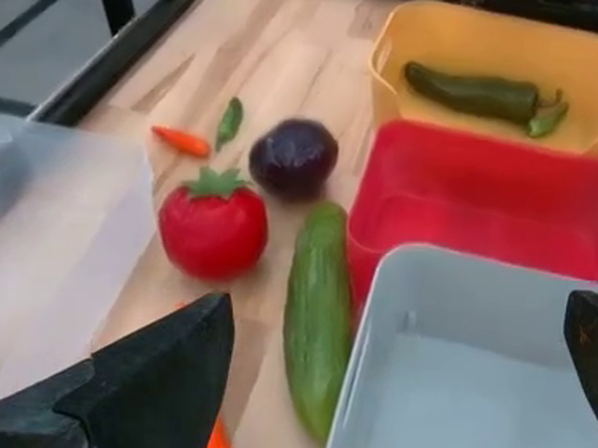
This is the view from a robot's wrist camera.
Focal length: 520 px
Query: Distance of the cucumber at (x=316, y=319) from the lens?
(A) 500 mm
(B) 291 mm
Result: B
Query: I want to know how far the point at (x=493, y=300) is from the camera.
(A) 281 mm
(B) 480 mm
Result: A
Query: The point at (x=171, y=29) vs the point at (x=153, y=231): is the first one farther from the camera?
(A) No
(B) Yes
Result: B
